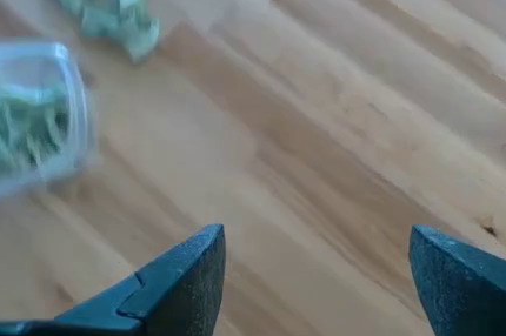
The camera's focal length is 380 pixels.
Determine the left-right offset of the container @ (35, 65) from the fingertips. Report lengths in metres. No need to be exact.
Estimate: 0.21 meters left.
How far ahead along the tool axis is the container from the TCP in metres? No need to be exact.
Roughly 0.22 meters ahead of the tips.
Seen from my wrist camera, is the container above or below my line, and how far in metres? No need to be exact.
Moving 0.03 meters up aligns it.
